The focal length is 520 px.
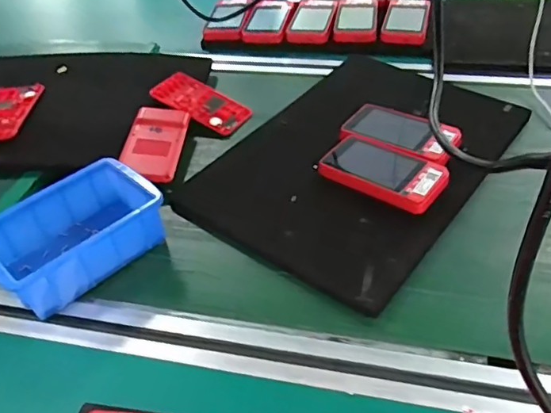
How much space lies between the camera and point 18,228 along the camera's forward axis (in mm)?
493

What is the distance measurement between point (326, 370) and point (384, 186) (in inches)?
7.46

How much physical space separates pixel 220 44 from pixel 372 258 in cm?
49.0

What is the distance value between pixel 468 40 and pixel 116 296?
0.59m

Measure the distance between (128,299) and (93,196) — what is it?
12.0 cm

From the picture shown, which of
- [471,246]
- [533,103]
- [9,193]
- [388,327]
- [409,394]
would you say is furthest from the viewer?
[533,103]

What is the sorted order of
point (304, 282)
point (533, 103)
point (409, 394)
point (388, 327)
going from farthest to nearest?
point (533, 103)
point (304, 282)
point (388, 327)
point (409, 394)

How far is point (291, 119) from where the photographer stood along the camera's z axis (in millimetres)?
628

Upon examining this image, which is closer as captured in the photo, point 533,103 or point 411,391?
point 411,391

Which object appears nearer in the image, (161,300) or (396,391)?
(396,391)

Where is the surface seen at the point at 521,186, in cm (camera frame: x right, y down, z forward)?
(26.3, -2.1, 54.2)

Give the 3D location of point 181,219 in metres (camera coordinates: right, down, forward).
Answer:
(-0.094, 0.013, 0.528)

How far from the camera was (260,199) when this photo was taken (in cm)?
53.4

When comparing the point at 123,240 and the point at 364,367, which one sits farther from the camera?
the point at 123,240

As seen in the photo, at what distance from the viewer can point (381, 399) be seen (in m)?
0.37

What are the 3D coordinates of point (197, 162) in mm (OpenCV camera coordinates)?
(-90, -50, 599)

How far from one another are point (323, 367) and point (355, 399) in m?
0.03

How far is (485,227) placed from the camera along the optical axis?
0.51m

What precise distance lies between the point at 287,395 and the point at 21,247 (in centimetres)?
29.1

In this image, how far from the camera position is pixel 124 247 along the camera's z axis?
18.59 inches

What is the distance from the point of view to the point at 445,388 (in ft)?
1.21

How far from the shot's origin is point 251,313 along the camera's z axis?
44.5cm

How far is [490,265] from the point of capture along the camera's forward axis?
0.49 m
